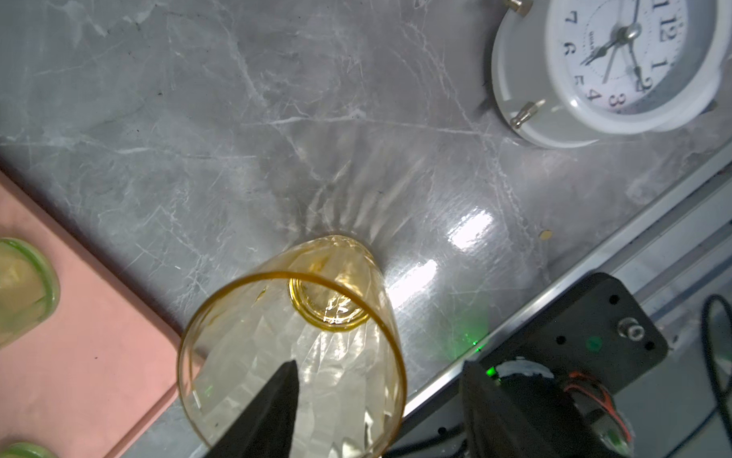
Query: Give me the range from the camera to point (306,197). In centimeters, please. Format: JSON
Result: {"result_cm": 17.5}
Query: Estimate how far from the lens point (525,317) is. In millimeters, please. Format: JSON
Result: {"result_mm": 182}
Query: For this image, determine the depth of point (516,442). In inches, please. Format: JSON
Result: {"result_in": 2.4}
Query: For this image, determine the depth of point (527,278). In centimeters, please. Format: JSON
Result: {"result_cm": 17.8}
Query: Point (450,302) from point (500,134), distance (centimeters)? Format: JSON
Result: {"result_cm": 10.5}
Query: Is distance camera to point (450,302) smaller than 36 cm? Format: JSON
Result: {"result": true}
